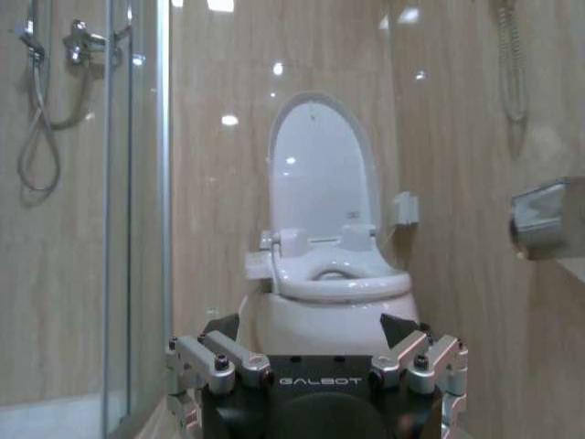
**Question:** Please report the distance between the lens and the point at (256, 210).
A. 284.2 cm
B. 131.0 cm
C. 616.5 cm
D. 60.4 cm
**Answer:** B

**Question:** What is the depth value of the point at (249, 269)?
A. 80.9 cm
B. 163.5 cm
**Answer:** A

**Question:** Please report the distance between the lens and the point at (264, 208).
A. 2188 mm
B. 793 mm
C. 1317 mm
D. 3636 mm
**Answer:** C

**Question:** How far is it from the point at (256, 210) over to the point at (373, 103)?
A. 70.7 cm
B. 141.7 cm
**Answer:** A

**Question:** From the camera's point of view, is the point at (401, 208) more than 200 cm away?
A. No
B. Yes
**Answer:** A

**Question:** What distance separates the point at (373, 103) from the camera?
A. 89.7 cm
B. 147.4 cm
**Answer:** B

